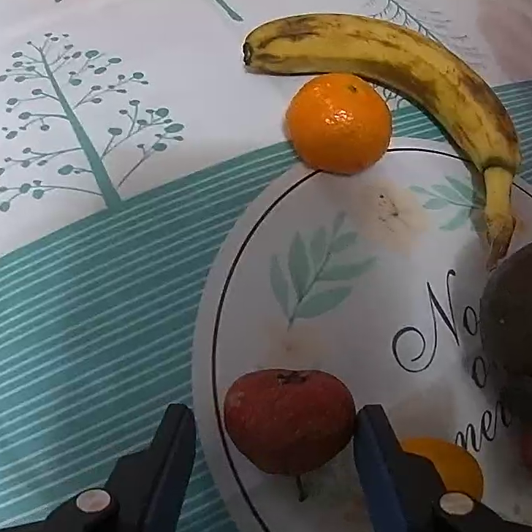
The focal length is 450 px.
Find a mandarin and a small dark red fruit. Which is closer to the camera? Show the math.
Mandarin: pixel (337, 121), depth ≈ 15.0 cm
Small dark red fruit: pixel (287, 430), depth ≈ 10.9 cm
Depths: 10.9 < 15.0
Closer to the camera: small dark red fruit
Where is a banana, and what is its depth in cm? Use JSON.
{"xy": [410, 80], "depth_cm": 18.2}
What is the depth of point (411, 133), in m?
0.191
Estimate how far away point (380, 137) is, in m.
0.158
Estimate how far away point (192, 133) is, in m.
0.175
